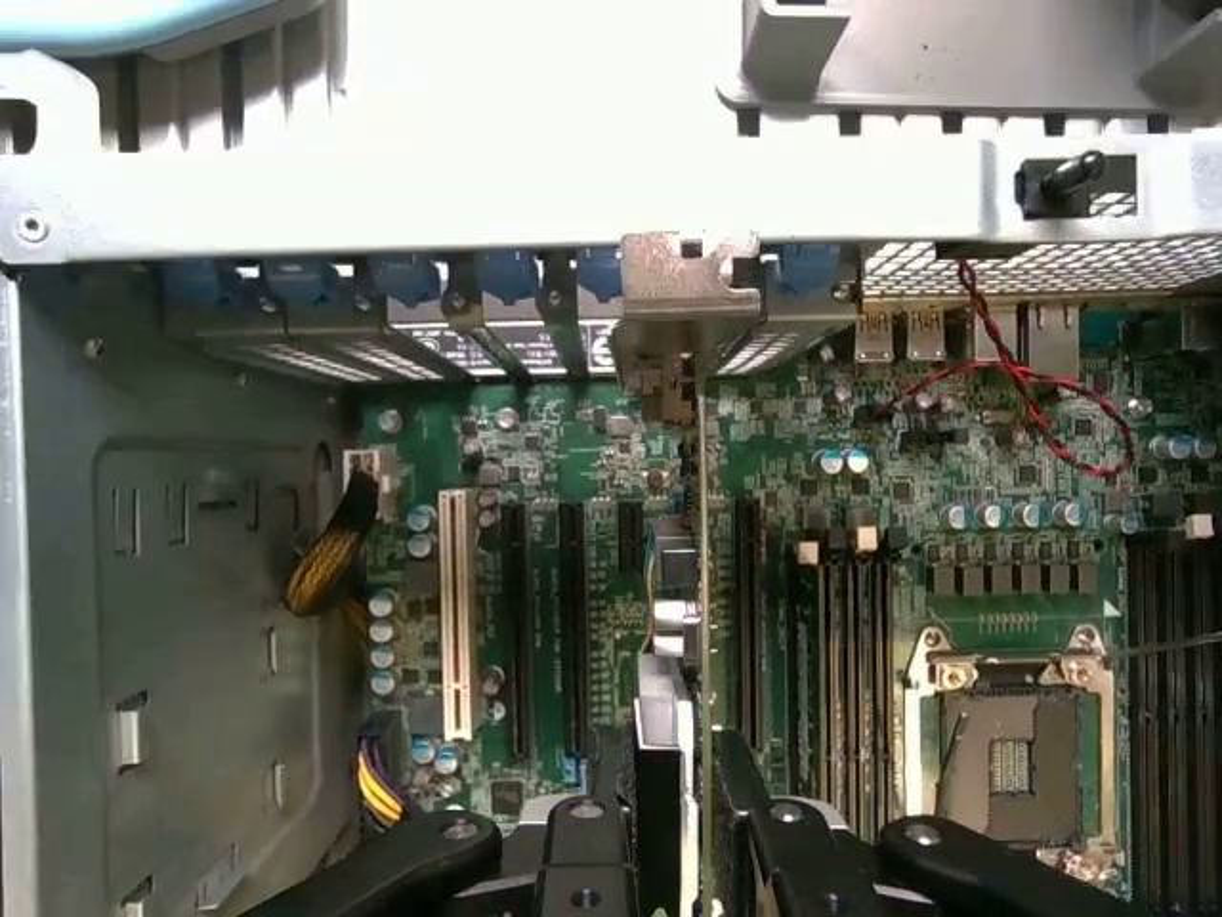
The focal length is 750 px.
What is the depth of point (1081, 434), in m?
0.270
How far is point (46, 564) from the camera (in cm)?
12.6
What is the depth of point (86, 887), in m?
0.135
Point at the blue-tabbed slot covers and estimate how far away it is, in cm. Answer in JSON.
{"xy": [508, 279], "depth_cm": 14.9}
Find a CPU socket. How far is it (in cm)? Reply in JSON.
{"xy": [1012, 747], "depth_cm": 26.9}
